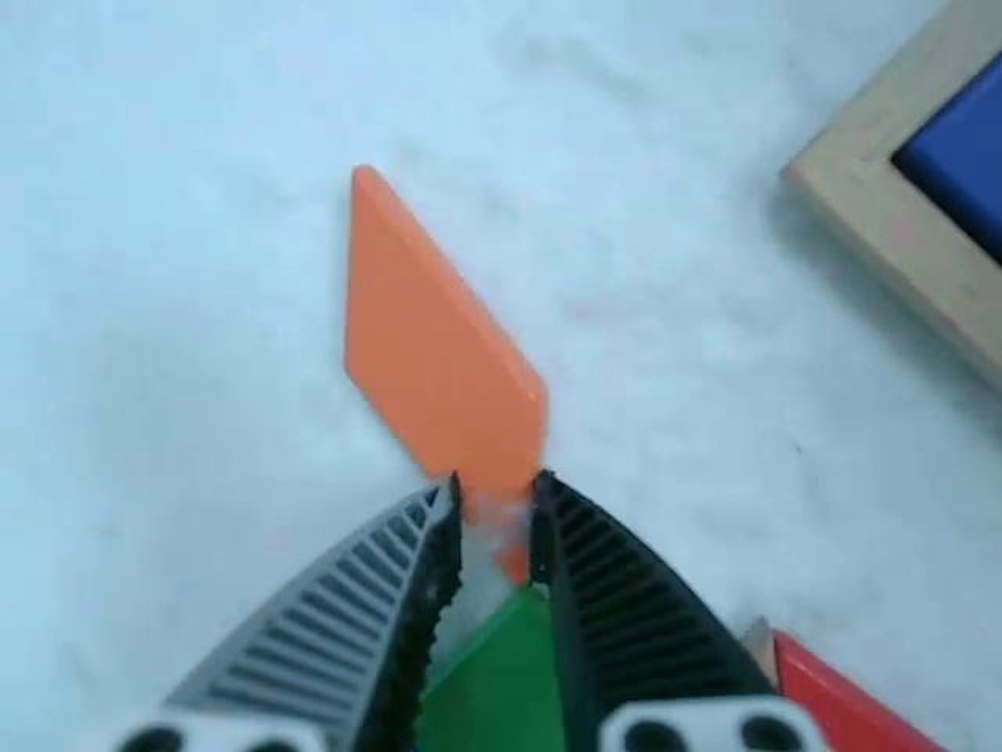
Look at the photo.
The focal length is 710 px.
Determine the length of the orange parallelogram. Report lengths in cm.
4.9 cm.
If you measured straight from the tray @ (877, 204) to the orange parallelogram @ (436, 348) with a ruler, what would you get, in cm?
7.0 cm.
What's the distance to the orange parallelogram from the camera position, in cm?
11.7 cm.
